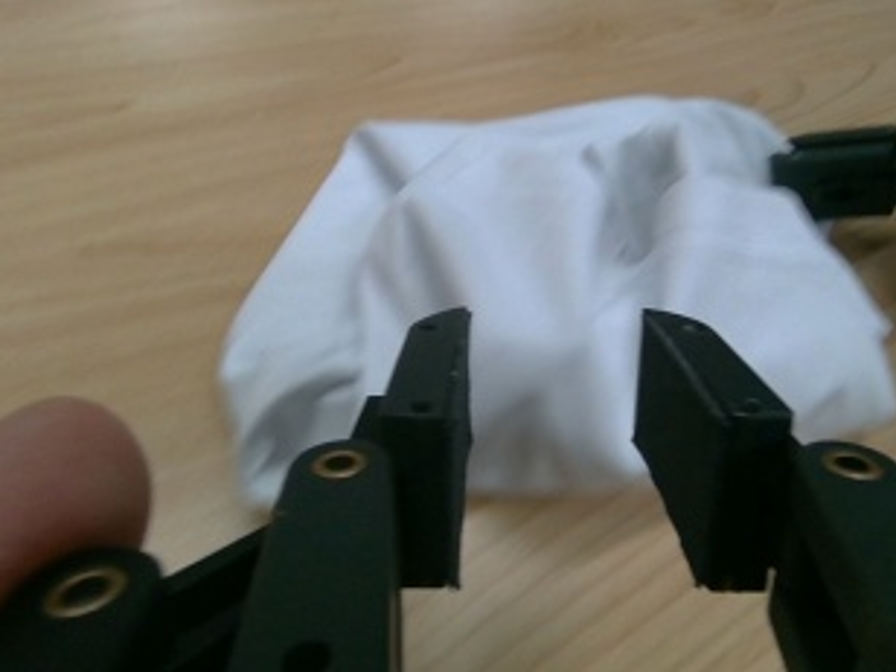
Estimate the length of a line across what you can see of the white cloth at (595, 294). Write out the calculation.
Actual size ≈ 17.3 cm
Edge pixels: (231, 331), (848, 270)
Apparent size = √((848 - 231)² + (331 - 270)²) = 620 px
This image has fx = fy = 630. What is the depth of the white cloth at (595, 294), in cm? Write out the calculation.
Distance from the camera = focal length × actual size / apparent size = 630 × 17.3 / 620 = 17.6 cm
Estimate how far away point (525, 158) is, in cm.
18.6
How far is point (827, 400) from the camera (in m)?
0.164
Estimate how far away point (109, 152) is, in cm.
19.1
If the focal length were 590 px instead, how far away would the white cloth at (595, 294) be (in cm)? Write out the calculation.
Distance from the camera = focal length × actual size / apparent size = 590 × 17.3 / 620 = 16.5 cm
